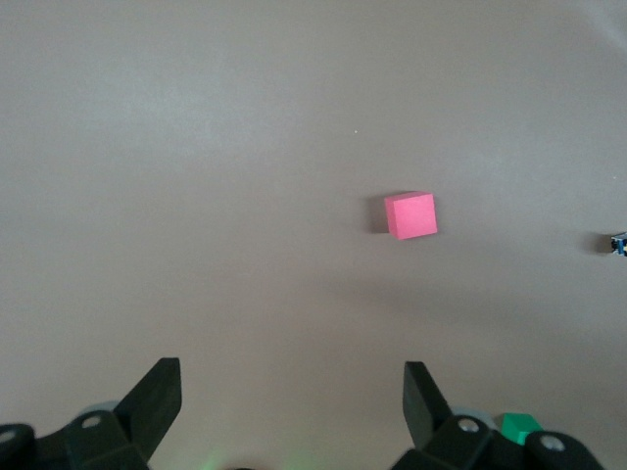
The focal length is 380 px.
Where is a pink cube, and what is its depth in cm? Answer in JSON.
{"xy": [409, 211], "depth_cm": 56.0}
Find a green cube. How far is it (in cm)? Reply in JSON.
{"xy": [519, 425], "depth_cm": 66.5}
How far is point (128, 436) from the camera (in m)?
0.115
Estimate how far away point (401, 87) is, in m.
0.584
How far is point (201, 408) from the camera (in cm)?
67.4
